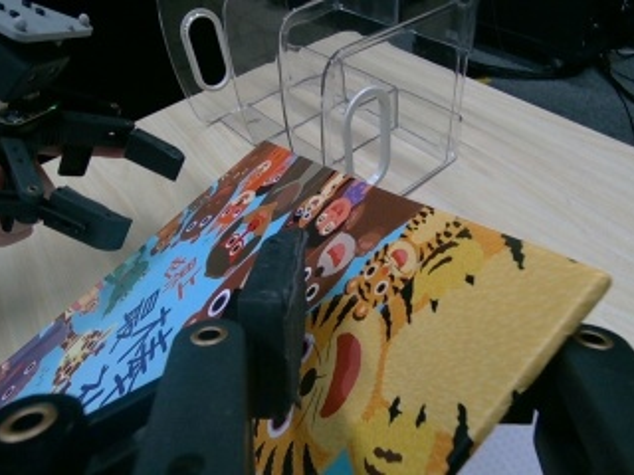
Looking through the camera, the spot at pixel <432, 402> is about 71 millimetres away.
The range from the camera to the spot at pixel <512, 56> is 1654 millimetres.
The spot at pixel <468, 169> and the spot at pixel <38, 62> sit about 317 millimetres from each other.
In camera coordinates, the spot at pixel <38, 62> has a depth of 232 millimetres.
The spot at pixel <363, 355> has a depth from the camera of 88 millimetres.
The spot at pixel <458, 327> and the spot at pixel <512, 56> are 1891 millimetres apart.
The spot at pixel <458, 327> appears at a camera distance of 77 millimetres.
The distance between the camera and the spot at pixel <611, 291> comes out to 276 millimetres.
